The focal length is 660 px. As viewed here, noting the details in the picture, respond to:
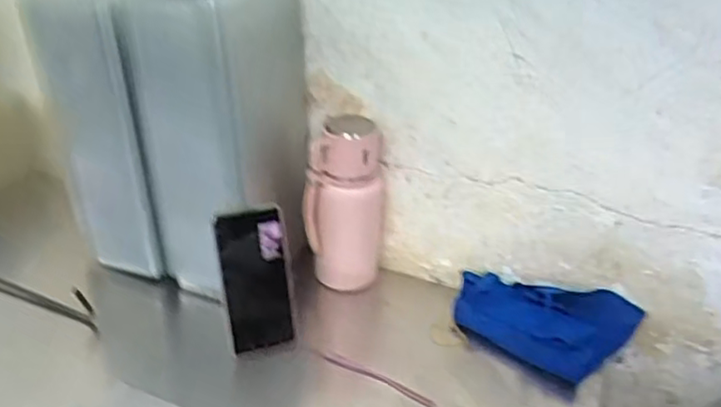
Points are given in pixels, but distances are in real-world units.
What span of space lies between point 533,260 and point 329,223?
0.794 feet

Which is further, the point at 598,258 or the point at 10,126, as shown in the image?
the point at 10,126

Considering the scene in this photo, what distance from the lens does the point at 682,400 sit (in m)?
0.78

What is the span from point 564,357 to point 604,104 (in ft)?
0.89

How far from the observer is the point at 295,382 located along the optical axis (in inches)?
27.62

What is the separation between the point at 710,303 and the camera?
0.71 meters

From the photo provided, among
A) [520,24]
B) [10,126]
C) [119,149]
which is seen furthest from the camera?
[10,126]

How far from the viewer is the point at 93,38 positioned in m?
0.71

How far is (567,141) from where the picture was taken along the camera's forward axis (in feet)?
2.22

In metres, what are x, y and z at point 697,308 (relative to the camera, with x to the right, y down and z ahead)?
(0.365, 0.113, 0.720)

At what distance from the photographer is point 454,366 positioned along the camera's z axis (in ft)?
2.43

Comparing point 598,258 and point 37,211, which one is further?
point 37,211

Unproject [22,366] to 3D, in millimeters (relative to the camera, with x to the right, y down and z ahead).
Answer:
(-372, 179, 731)

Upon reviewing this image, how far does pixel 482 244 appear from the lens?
0.79 meters

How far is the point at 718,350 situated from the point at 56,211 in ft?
3.08

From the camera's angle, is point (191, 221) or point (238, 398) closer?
point (238, 398)

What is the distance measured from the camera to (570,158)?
687mm

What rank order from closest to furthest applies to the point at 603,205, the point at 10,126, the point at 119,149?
the point at 603,205, the point at 119,149, the point at 10,126

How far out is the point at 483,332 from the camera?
753 millimetres

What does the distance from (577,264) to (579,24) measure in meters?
0.28

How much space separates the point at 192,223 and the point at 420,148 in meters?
0.28

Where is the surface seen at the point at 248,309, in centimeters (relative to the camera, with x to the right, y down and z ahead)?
(-18.2, 17.3, 108.0)

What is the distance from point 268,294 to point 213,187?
1.124 feet
